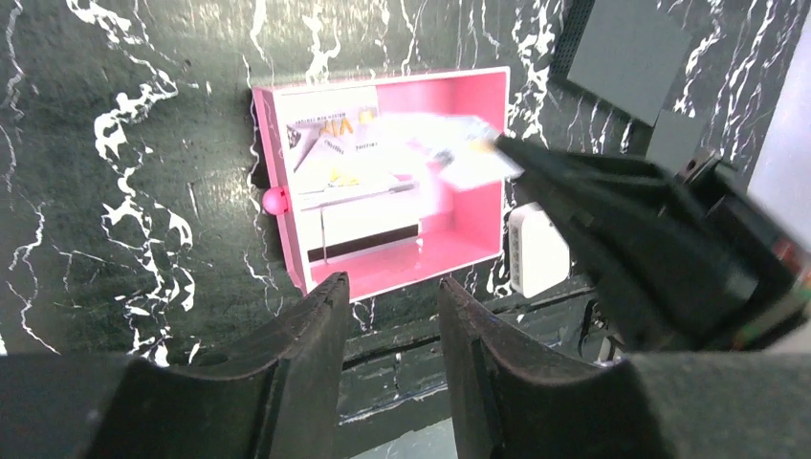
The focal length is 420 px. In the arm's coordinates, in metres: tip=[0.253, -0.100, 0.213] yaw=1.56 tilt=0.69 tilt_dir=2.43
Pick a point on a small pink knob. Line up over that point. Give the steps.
Small pink knob: at (274, 200)
Spot straight below the gripper: (292, 192)
Gap right in the picture: about -0.008 m
Gap up in the picture: about -0.009 m
Picture right, in the arm's axes = (cos(yaw), sin(yaw)) = (cos(1.56), sin(1.56)) = (0.011, 1.000)
Picture up, in the arm's axes = (-sin(yaw), cos(yaw)) = (-1.000, 0.011)
Move = gap right * picture right + gap up * picture up = -0.008 * (0.011, 1.000) + (-0.009) * (-1.000, 0.011) = (0.009, -0.008) m
Goal = tip + move = (0.253, -0.100) + (0.009, -0.008) = (0.262, -0.108) m
Length of the move = sqrt(0.009^2 + (-0.008)^2) = 0.012 m
Already lined up (within 0.02 m)? 0.012 < 0.02, so yes
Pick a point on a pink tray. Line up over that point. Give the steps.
Pink tray: at (457, 241)
Spot straight below the gripper: (292, 192)
Gap right in the picture: about 0.150 m
Gap up in the picture: about -0.071 m
Picture right, in the arm's axes = (cos(yaw), sin(yaw)) = (cos(1.56), sin(1.56)) = (0.011, 1.000)
Picture up, in the arm's axes = (-sin(yaw), cos(yaw)) = (-1.000, 0.011)
Move = gap right * picture right + gap up * picture up = 0.150 * (0.011, 1.000) + (-0.071) * (-1.000, 0.011) = (0.073, 0.149) m
Goal = tip + move = (0.253, -0.100) + (0.073, 0.149) = (0.326, 0.049) m
Length of the move = sqrt(0.073^2 + 0.149^2) = 0.166 m
Already lined up (within 0.02 m)? 0.166 >= 0.02, so no
